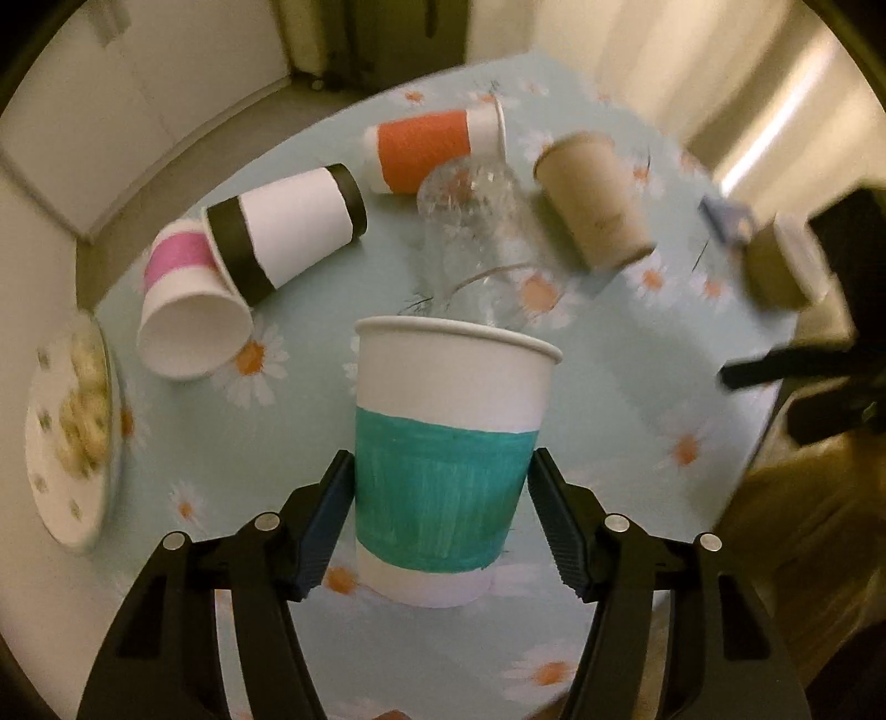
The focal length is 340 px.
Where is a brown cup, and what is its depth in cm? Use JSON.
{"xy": [586, 181], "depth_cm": 18.3}
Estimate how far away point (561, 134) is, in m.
0.267
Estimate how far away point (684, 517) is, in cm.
18.5
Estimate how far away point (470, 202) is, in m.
0.159
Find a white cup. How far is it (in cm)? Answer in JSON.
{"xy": [450, 396], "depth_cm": 8.9}
